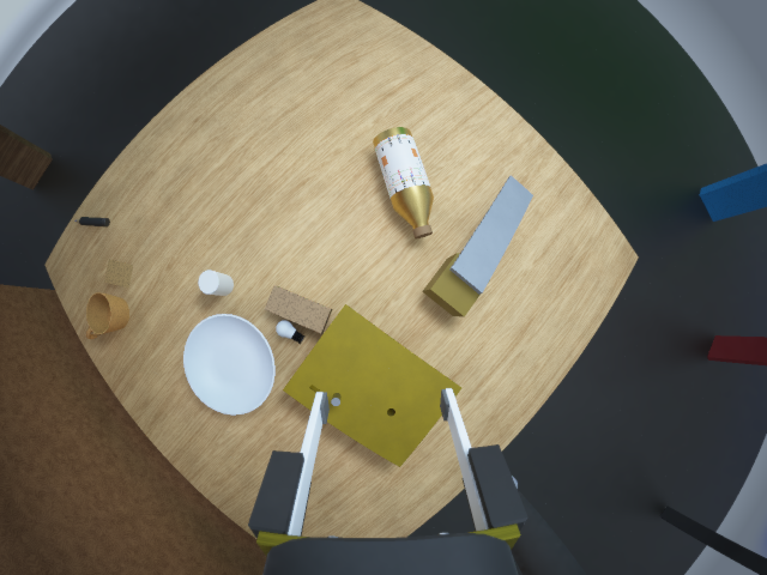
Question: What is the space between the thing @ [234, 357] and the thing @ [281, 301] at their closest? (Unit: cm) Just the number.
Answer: 3

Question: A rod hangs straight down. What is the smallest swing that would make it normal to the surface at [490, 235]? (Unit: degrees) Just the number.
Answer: 16

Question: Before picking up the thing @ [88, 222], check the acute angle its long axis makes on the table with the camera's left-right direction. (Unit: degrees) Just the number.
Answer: 7

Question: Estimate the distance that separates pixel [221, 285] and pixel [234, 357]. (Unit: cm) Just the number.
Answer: 13

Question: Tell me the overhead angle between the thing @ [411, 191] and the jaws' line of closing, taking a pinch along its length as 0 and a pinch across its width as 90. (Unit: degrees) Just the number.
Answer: 76

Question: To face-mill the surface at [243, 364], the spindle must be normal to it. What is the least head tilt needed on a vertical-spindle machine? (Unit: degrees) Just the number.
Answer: 0

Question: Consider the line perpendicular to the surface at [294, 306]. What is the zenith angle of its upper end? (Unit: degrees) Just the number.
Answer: 0

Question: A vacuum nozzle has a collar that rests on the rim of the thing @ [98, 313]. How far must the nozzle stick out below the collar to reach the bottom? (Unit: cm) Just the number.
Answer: 6

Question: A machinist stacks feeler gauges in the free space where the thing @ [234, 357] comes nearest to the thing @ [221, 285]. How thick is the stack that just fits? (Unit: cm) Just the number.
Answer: 3

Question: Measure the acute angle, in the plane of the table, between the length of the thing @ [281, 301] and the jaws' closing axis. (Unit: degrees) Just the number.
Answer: 23

